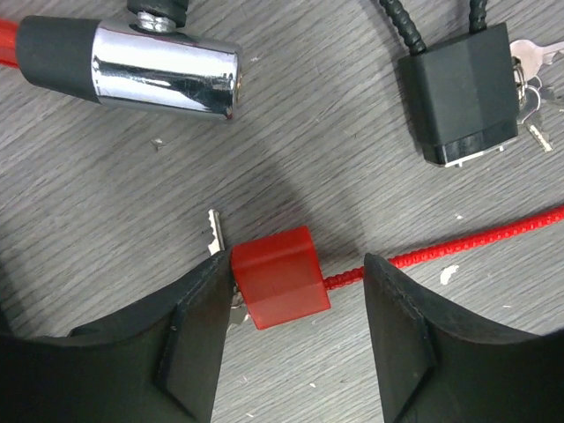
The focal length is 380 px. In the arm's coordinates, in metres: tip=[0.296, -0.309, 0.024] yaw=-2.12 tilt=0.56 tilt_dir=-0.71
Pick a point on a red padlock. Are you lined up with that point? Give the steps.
Red padlock: at (277, 270)
Spot straight below the gripper: (295, 259)
Gap right in the image ≈ -0.008 m
Gap up in the image ≈ 0.003 m
Image right, in the arm's axes = (cos(yaw), sin(yaw)) = (cos(-2.12), sin(-2.12)) = (-0.522, -0.853)
Image up, in the arm's axes = (-sin(yaw), cos(yaw)) = (0.853, -0.522)
Move = gap right × image right + gap up × image up = -0.008 × (-0.522, -0.853) + 0.003 × (0.853, -0.522) = (0.007, 0.005) m
Target = tip + move = (0.296, -0.309) + (0.007, 0.005) = (0.303, -0.304) m
Length of the move = √(0.007² + 0.005²) = 0.009 m
Lined up (within 0.02 m)? 0.009 < 0.02, so yes
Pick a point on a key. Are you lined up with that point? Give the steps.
Key: at (536, 56)
Spot straight below the gripper: (295, 259)
Gap right in the image ≈ 0.087 m
Gap up in the image ≈ 0.076 m
Image right, in the arm's axes = (cos(yaw), sin(yaw)) = (cos(-2.12), sin(-2.12)) = (-0.522, -0.853)
Image up, in the arm's axes = (-sin(yaw), cos(yaw)) = (0.853, -0.522)
Move = gap right × image right + gap up × image up = 0.087 × (-0.522, -0.853) + 0.076 × (0.853, -0.522) = (0.019, -0.114) m
Target = tip + move = (0.296, -0.309) + (0.019, -0.114) = (0.315, -0.423) m
Length of the move = √(0.019² + (-0.114)²) = 0.116 m
Lined up (within 0.02 m)? 0.116 ≥ 0.02, so no
